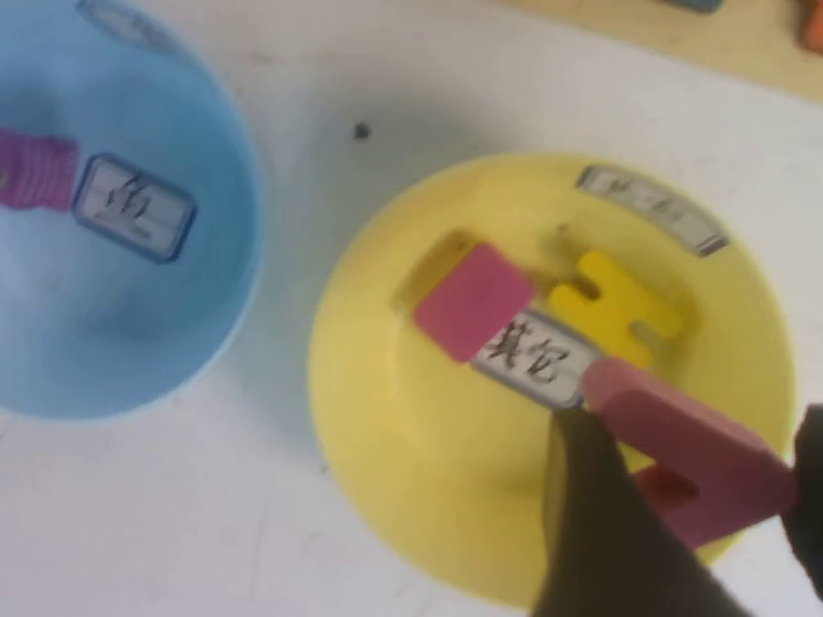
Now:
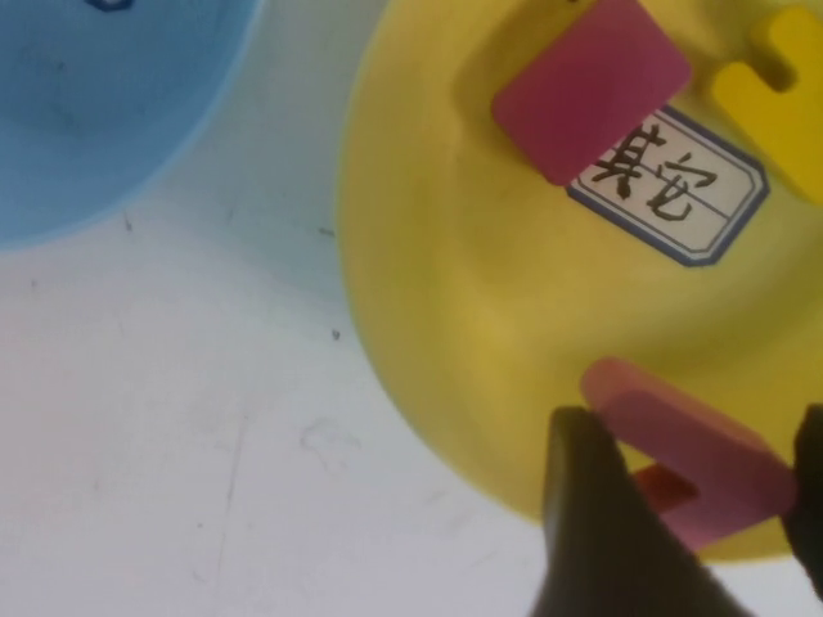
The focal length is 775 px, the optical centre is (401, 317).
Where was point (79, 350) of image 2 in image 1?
[137, 493]
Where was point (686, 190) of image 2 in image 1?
[550, 362]
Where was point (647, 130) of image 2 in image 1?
[521, 323]
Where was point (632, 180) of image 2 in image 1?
[513, 357]
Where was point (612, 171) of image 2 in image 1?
[500, 351]
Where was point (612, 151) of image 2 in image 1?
[497, 338]
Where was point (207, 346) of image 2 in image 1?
[230, 485]
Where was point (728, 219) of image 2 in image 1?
[581, 379]
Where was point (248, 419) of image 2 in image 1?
[260, 540]
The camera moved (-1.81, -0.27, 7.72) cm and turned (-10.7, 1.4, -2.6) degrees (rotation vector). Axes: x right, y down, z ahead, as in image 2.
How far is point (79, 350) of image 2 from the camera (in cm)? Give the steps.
In image 1: (137, 493)
Lens distortion: small
Without the rotation = (137, 493) rotated by (10.7, -1.4, 2.6) degrees = (118, 334)
Shift in x = 118 - 79 = 39 px
Pixels from centre = 118 - 401 = -283 px
Depth = (focal length · move right - pixels from centre · move ahead) / shift = (775 · (-1.81) - (-283) · 7.72) / 39 = (-1402.75 - (-2184.76)) / 39 = 782.01 / 39 = 20.1 cm
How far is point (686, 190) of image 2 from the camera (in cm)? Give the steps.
In image 1: (550, 362)
Lens distortion: small
Without the rotation = (550, 362) rotated by (10.7, -1.4, 2.6) degrees = (532, 223)
Shift in x = 532 - 686 = -154 px
Pixels from centre = 532 - 401 = 131 px
Depth = (focal length · move right - pixels from centre · move ahead) / shift = (775 · (-1.81) - 131 · 7.72) / (-154) = (-1402.75 - 1011.32) / (-154) = -2414.07 / (-154) = 15.7 cm
